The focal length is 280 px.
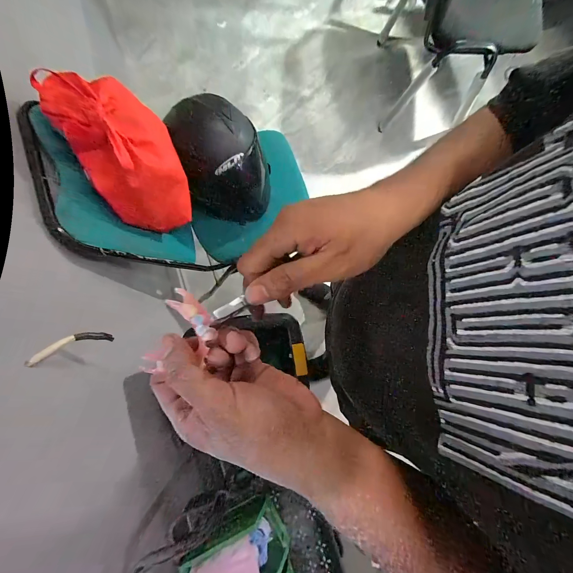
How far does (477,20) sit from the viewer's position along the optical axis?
117.1 centimetres

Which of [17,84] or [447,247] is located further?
[17,84]

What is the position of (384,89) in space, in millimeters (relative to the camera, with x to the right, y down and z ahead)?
(549, -1097, 1547)

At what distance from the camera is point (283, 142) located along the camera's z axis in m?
0.924

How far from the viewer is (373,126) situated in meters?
1.471

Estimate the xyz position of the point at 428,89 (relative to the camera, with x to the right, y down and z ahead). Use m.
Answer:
(0.720, -1.000, 1.409)

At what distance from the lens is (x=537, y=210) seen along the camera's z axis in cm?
15.1

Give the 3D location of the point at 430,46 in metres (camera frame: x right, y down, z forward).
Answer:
(0.593, -0.987, 1.139)

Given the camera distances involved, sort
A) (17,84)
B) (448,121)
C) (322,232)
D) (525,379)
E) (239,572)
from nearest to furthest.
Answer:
1. (525,379)
2. (322,232)
3. (239,572)
4. (448,121)
5. (17,84)

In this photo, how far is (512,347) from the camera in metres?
0.152

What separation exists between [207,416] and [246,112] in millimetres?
1687

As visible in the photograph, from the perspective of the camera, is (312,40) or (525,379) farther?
(312,40)

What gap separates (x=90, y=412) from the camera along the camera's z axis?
0.611 m

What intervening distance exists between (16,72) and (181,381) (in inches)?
94.83

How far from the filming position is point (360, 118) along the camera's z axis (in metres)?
1.483

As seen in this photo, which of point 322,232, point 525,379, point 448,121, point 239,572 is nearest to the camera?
point 525,379

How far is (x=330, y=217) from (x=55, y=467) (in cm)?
69.8

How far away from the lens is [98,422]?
0.610 meters

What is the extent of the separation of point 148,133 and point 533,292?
2.250ft

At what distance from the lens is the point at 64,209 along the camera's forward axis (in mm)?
544

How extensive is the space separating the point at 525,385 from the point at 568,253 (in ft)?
0.223

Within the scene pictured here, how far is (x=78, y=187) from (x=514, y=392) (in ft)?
2.444

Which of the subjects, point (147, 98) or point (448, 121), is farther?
point (147, 98)
